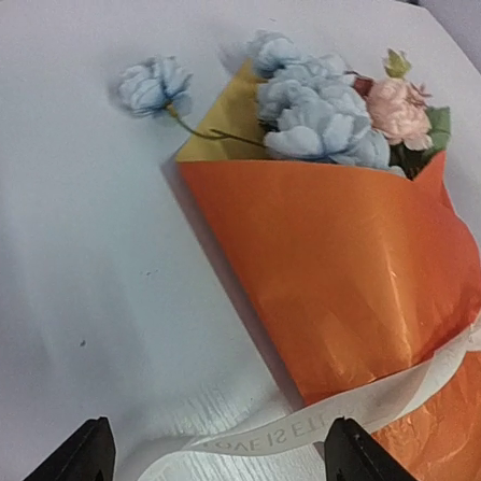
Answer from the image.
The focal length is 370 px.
flowers in frame - Y.
paper position in the image - (352, 269)
